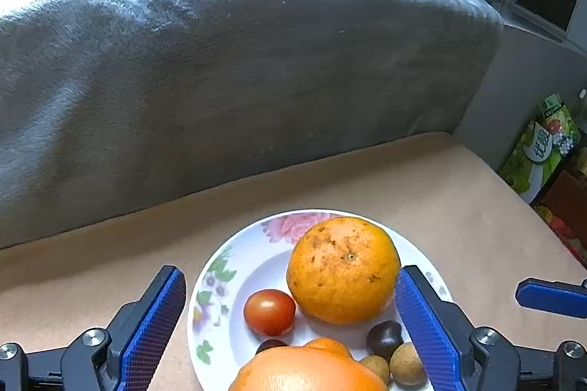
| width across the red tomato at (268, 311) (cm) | 3 |
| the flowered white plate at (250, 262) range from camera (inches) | 9 |
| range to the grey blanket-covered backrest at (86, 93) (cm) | 16 |
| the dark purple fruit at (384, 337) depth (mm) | 193 |
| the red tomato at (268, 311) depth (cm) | 20 |
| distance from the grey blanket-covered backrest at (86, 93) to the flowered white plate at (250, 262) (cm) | 16 |
